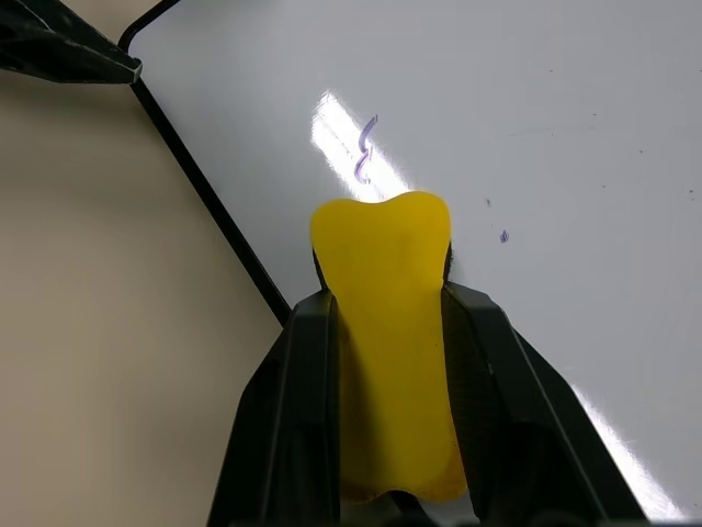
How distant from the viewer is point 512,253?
115 mm

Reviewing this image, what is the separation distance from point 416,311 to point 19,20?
0.361ft

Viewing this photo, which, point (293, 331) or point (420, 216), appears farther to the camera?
point (420, 216)

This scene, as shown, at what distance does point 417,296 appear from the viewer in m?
0.096

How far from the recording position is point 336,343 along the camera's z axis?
0.275ft

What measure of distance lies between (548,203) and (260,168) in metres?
0.084

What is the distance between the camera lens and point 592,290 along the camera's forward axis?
108mm

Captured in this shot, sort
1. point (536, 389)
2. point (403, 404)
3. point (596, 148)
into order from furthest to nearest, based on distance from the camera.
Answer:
1. point (596, 148)
2. point (403, 404)
3. point (536, 389)

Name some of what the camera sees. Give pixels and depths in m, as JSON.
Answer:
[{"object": "eraser", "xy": [389, 329], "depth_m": 0.094}, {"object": "whiteboard", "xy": [528, 132], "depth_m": 0.121}]

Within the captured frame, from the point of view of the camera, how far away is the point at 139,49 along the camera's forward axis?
0.509 feet

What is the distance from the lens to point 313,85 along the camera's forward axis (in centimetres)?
13.7

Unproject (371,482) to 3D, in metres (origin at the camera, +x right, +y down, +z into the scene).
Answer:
(0.005, 0.044, 0.086)

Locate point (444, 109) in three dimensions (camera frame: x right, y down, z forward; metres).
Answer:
(0.029, -0.045, 0.127)

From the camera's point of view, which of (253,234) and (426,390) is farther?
(253,234)

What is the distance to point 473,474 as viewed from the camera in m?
0.072

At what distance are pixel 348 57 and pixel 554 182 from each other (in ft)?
0.241

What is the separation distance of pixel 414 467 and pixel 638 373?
5.9 cm

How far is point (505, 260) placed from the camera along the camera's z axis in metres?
0.115
